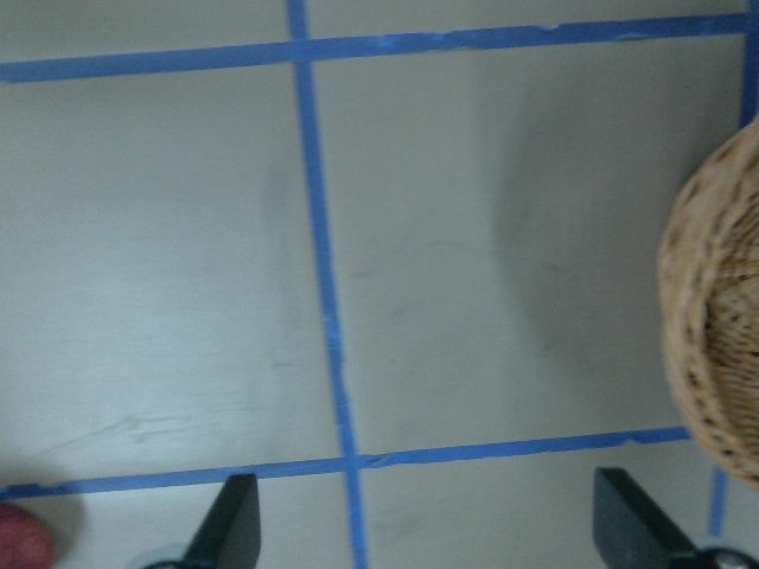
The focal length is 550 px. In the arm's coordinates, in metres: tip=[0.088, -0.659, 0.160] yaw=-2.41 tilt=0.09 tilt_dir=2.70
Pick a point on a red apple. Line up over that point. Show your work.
Red apple: pixel (27, 548)
Where the gripper would land: (392, 329)
Error right in the picture ≈ -0.224 m
Error up in the picture ≈ -0.130 m
Picture right, in the arm's axes = (cos(yaw), sin(yaw)) = (cos(-2.41), sin(-2.41)) = (-0.744, -0.668)
Picture up, in the arm's axes = (-sin(yaw), cos(yaw)) = (0.668, -0.744)
Move = error right · picture right + error up · picture up = -0.224 · (-0.744, -0.668) + (-0.130) · (0.668, -0.744) = (0.080, 0.246) m
Goal = tip + move = (0.088, -0.659) + (0.080, 0.246) = (0.168, -0.413) m
Length of the move = √(0.080² + 0.246²) = 0.259 m
Lined up to begin with (within 0.02 m)? 0.259 ≥ 0.02, so no
